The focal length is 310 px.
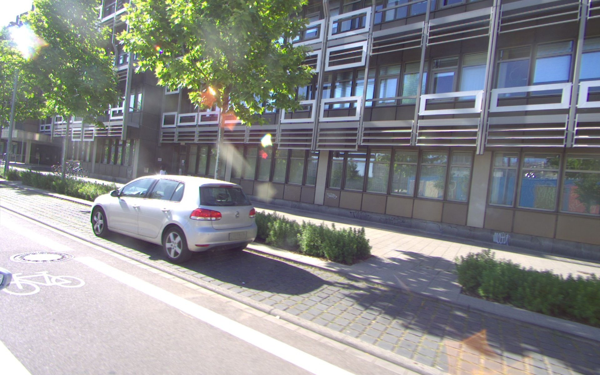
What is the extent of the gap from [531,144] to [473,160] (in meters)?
2.15

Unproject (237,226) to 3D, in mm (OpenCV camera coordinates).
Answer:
(-1209, 554, 5804)

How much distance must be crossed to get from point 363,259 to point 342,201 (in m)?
9.07

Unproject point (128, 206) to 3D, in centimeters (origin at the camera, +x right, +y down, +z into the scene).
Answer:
(-344, 20, 614)

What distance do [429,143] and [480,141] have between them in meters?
2.38

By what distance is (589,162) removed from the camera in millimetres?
12221

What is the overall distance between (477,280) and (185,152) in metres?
23.3

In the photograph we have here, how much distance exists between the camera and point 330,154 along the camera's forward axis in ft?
54.1

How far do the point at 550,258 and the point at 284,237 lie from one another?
894 centimetres

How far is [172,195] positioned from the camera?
20.2 ft

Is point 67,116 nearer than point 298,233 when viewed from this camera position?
No

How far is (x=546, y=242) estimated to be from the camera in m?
11.2

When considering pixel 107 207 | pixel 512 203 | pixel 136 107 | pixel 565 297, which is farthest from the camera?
pixel 136 107

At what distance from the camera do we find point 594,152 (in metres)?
10.5

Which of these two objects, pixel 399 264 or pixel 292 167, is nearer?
pixel 399 264

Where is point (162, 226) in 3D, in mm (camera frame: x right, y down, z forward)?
(-2516, 536, 5577)

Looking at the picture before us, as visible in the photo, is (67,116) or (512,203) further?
(67,116)

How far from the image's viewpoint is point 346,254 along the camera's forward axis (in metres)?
6.51

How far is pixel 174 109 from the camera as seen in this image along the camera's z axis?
25114mm

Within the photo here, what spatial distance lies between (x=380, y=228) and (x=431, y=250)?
3.82m

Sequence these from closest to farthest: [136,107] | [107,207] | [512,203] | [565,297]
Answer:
[565,297] → [107,207] → [512,203] → [136,107]

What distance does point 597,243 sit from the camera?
10395 mm

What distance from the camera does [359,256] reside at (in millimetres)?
6874
